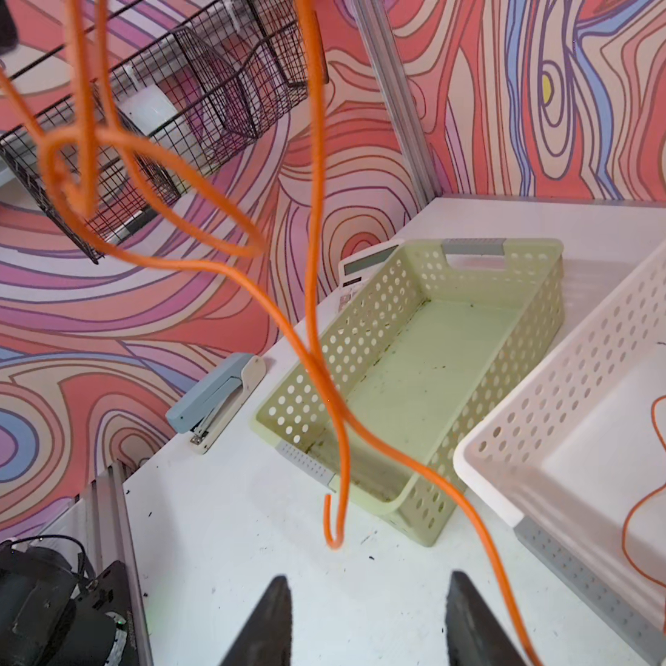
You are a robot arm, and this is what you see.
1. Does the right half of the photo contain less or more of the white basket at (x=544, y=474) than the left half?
More.
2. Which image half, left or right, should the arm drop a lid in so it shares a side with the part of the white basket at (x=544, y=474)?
Right.
